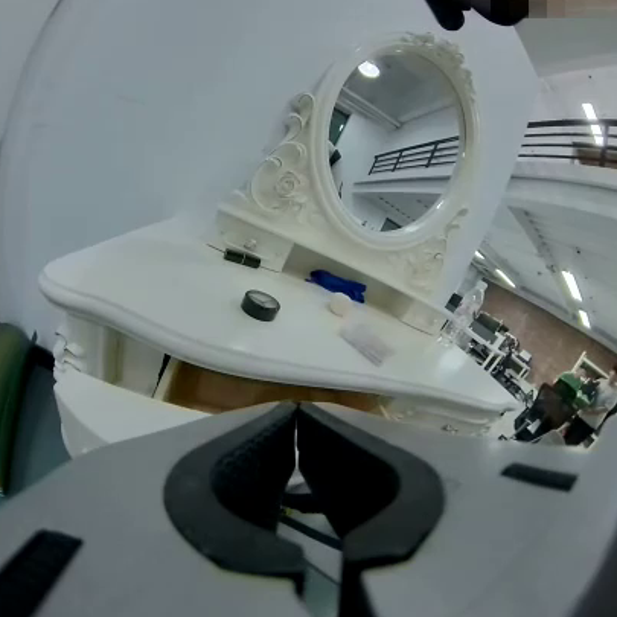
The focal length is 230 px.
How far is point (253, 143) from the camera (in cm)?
52.6
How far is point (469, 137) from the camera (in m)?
0.56
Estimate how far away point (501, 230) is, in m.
3.22
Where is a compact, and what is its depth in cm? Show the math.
Position in the image: (262, 303)
Edge pixels: (242, 298), (278, 313)
Size in pixels = √((278 − 242)² + (313 − 298)²) = 39 px
Real size ≈ 4.8 cm
Depth = focal length × real size ÷ size in pixels = 230 × 4.8 ÷ 39 = 28.3 cm
